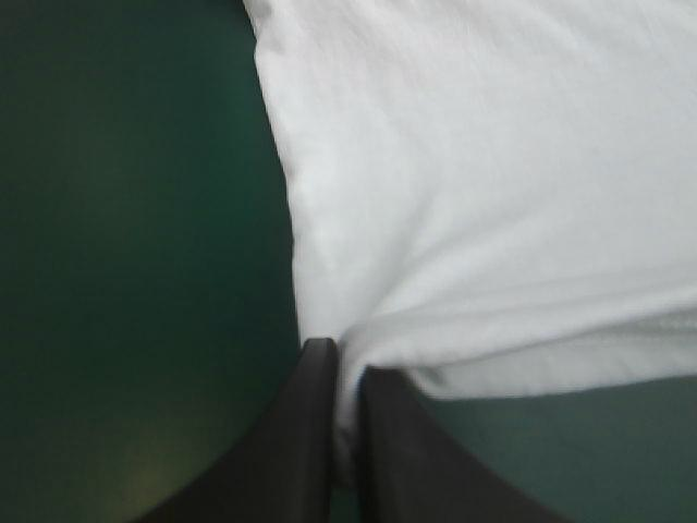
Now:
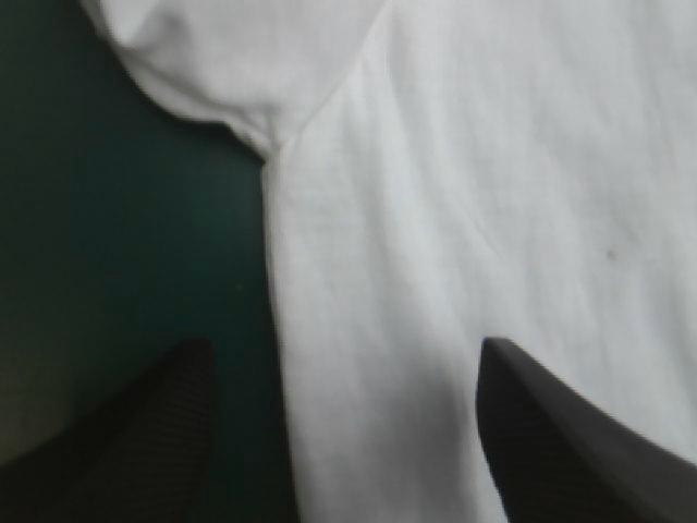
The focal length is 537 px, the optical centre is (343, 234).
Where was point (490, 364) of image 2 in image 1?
on the gripper
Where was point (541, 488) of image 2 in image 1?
on the gripper
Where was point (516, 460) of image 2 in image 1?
on the gripper
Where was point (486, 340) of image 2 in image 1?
on the gripper
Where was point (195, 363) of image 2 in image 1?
on the gripper
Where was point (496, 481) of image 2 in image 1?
on the gripper
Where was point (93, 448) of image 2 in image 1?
on the gripper
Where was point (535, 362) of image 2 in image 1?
on the gripper
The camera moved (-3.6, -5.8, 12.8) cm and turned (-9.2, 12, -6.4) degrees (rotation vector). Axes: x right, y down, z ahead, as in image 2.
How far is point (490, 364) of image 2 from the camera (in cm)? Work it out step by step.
In image 1: it moves with the camera, so can't triangulate
Depth by eye ≈ 10.9 cm
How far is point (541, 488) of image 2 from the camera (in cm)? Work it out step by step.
In image 1: it moves with the camera, so can't triangulate
Depth by eye ≈ 8.7 cm
